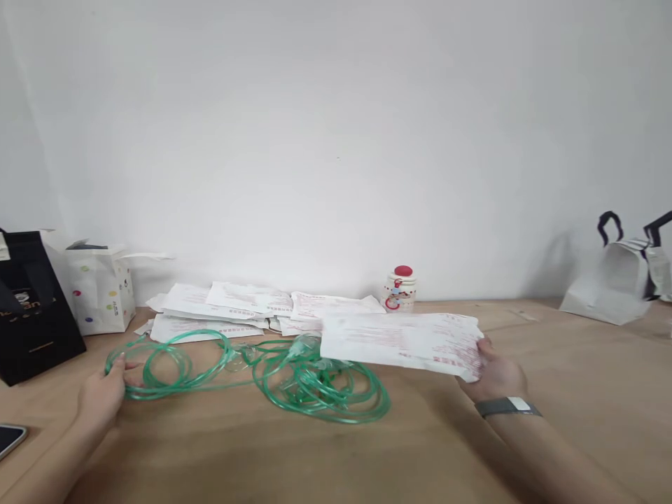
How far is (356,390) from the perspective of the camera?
0.379 metres

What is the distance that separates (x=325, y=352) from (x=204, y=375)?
0.216m

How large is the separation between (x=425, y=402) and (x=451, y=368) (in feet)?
0.357

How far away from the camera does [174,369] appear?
33.1 centimetres

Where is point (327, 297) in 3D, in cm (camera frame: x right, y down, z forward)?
(-2.8, 17.9, 67.6)

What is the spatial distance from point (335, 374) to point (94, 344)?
19.78 inches

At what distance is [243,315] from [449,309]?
61.3 centimetres

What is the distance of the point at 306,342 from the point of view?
15.03 inches

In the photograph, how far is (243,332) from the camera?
0.462 m

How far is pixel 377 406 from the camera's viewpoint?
0.359 meters

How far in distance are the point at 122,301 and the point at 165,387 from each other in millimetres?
271

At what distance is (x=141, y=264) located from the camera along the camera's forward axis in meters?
0.502

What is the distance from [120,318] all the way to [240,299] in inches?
11.10

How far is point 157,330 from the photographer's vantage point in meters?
0.384

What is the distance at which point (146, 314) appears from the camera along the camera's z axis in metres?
0.479

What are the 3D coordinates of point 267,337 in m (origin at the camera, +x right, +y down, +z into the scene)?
(-0.151, 0.255, 0.472)

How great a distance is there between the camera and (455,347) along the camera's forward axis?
0.386m

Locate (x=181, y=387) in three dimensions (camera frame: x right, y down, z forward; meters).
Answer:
(-0.237, 0.288, 0.290)
